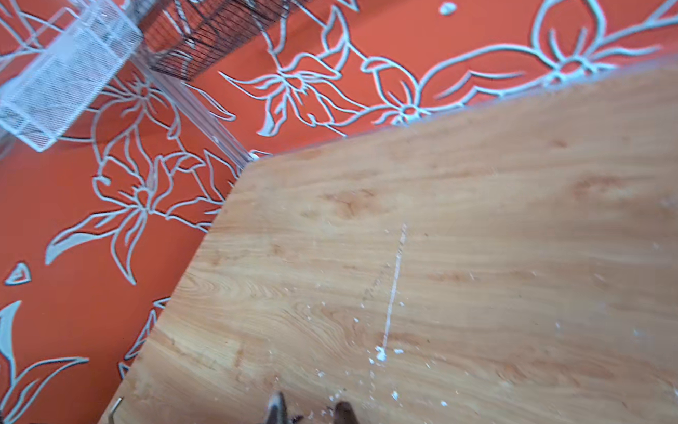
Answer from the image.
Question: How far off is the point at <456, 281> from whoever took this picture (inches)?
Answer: About 15.7 inches

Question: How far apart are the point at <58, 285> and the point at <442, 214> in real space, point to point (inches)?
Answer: About 28.2 inches

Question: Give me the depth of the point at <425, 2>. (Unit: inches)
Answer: About 19.3 inches

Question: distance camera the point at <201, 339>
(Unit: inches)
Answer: About 23.7 inches

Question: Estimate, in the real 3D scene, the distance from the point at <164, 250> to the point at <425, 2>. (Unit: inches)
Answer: About 27.9 inches

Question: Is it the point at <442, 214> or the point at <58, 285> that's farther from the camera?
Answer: The point at <58, 285>

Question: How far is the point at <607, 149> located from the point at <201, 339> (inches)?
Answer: About 24.8 inches

